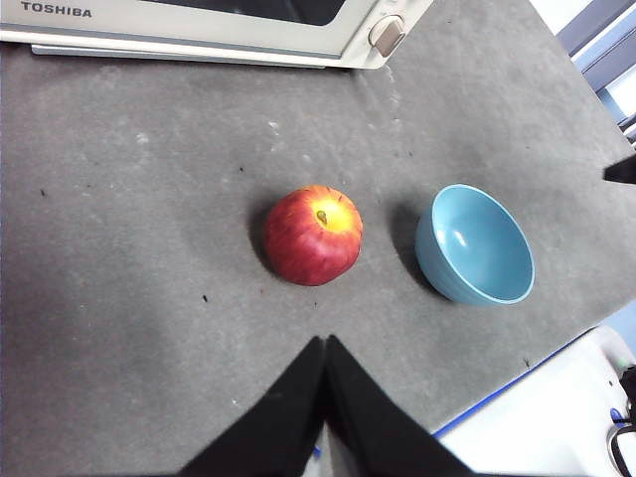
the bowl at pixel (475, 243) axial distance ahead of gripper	13.2 in
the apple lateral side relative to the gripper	left
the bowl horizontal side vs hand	right
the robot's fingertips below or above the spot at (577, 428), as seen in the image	above
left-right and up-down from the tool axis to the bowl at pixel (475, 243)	right 6.1 in, then down 3.9 in
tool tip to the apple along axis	7.6 in
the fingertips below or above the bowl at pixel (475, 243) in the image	below
